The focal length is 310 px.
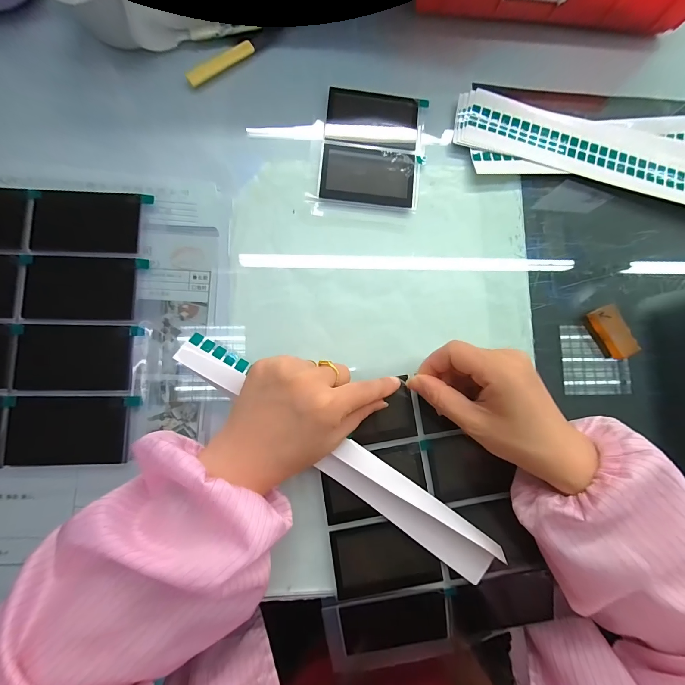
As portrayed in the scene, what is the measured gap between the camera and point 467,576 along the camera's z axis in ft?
0.809

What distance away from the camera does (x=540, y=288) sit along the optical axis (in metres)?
0.287

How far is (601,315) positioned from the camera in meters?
0.276

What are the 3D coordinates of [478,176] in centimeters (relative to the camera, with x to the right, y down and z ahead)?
(13.1, -15.9, 29.6)

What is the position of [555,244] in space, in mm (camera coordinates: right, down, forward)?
(202, -93, 291)

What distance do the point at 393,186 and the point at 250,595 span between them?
1.092 feet

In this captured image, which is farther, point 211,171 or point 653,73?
point 653,73

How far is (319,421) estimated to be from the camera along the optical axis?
19.6cm

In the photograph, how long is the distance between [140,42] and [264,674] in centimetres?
52.7

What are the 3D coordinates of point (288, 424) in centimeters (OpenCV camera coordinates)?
(-3.5, 5.3, 19.9)

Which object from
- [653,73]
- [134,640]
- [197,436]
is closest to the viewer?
[134,640]

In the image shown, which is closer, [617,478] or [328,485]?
[617,478]

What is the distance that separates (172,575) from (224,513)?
0.039 meters

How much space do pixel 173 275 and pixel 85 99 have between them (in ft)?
0.719

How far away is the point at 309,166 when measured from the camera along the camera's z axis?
0.284m

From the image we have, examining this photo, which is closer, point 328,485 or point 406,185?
point 328,485

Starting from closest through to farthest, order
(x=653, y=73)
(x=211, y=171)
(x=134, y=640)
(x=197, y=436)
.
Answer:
(x=134, y=640), (x=197, y=436), (x=211, y=171), (x=653, y=73)

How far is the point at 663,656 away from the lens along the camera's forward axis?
0.739ft

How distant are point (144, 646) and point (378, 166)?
0.393 m

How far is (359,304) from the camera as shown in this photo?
27.2cm

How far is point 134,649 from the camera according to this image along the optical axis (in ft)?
0.607

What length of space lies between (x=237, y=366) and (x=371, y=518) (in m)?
0.163

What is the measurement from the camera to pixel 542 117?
0.301 metres
